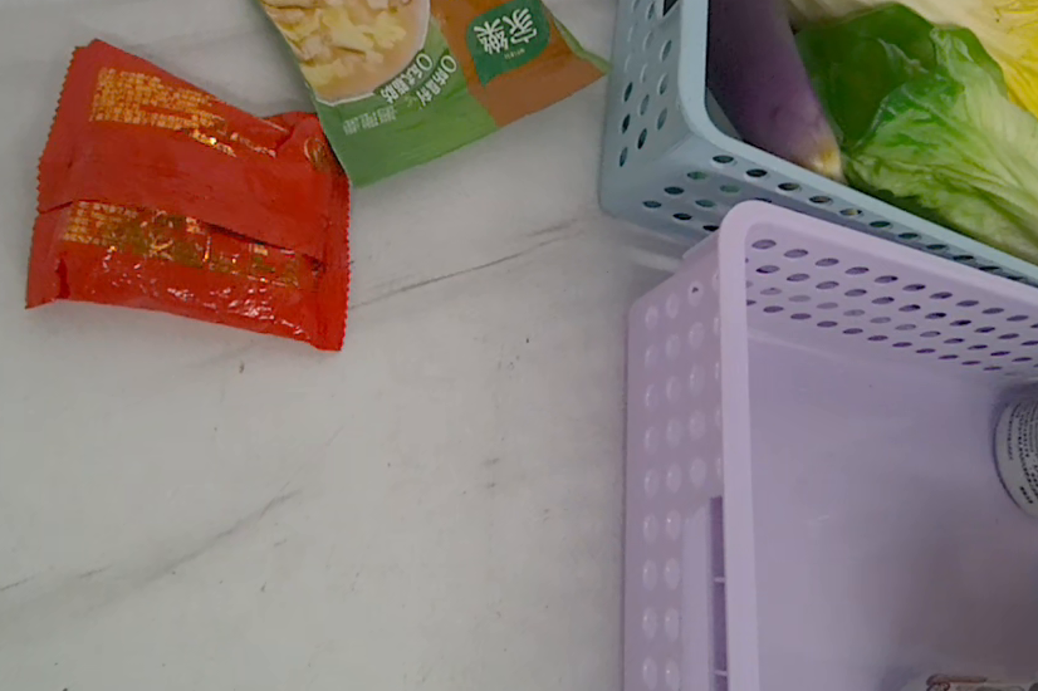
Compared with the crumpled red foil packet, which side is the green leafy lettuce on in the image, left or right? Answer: right
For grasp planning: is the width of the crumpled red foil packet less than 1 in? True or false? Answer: False.
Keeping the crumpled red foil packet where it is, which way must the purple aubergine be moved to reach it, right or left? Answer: left
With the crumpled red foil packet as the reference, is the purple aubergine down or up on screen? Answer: up
